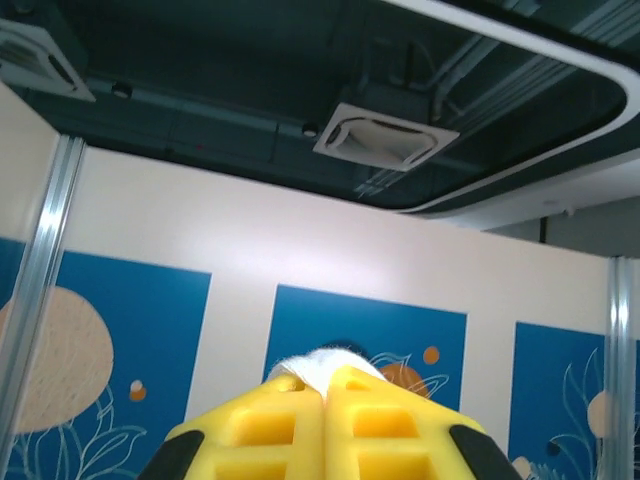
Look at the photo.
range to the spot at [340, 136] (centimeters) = 313.6
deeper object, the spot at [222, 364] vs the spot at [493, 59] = spot at [493, 59]
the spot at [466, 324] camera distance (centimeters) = 83.6
